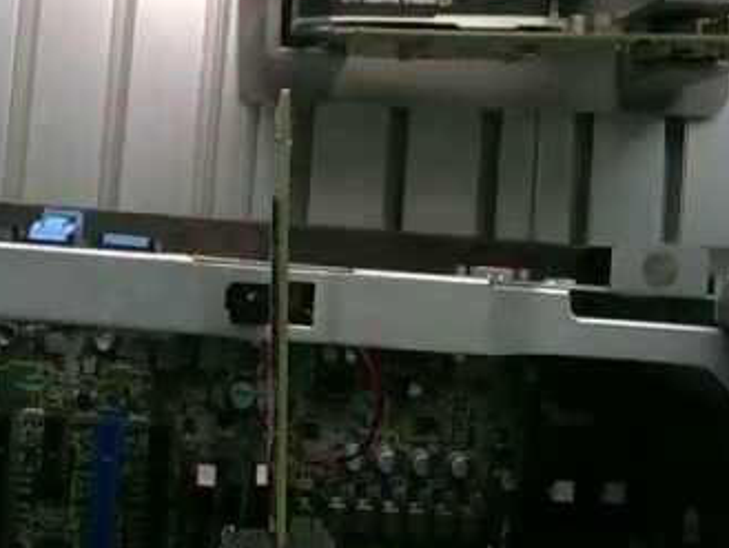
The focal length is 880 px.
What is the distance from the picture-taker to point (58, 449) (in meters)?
0.33

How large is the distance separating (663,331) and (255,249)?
165 millimetres

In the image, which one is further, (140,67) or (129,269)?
(140,67)

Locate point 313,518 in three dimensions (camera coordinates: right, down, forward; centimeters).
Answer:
(-2.1, 9.6, 34.9)

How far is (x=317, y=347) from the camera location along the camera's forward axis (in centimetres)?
34.5

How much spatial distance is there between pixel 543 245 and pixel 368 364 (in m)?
0.09

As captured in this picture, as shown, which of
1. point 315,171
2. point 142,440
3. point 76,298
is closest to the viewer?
point 76,298

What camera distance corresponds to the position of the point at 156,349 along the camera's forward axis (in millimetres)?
339

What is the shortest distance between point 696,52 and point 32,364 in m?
0.27

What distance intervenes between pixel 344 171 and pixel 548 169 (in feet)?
0.29

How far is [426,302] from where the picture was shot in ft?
0.66

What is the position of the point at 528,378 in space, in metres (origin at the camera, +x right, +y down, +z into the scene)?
(0.064, 0.041, 0.364)

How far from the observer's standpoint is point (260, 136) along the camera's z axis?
36.1cm

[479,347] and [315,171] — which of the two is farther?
[315,171]

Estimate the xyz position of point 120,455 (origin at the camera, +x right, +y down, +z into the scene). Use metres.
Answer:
(-0.095, 0.071, 0.334)

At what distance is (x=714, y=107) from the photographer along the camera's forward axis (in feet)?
1.29

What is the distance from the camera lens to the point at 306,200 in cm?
36.6

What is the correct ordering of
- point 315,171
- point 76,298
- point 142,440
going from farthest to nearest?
point 315,171
point 142,440
point 76,298

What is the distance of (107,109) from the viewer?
13.72 inches

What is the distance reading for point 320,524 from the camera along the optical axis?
34.9cm

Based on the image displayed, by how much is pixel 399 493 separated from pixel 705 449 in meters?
0.11

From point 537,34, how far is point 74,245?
0.17 metres

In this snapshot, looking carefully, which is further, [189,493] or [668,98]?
[668,98]
